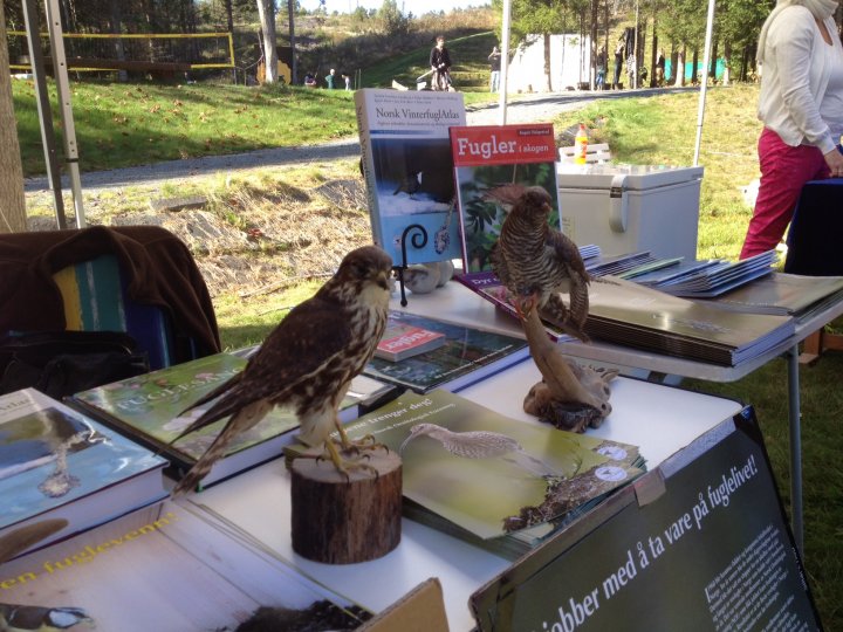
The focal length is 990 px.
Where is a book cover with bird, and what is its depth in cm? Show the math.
Location: (494, 462)
Edge pixels: (349, 434), (625, 483)
Apparent size = √((625 - 349)² + (483 - 434)²) = 280 px
Physical size ≈ 24.7 cm
Distance from the camera = focal length · physical size / apparent size = 990 · 24.7 / 280 = 87.3 cm
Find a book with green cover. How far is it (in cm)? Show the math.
Location: (184, 389)
Edge pixels: (69, 400), (355, 417)
Apparent size = √((355 - 69)² + (417 - 400)²) = 287 px
Physical size ≈ 27.2 cm
Distance from the camera = focal length · physical size / apparent size = 990 · 27.2 / 287 = 93.8 cm
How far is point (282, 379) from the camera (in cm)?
77.2
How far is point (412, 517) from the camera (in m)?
0.840
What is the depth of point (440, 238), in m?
1.298
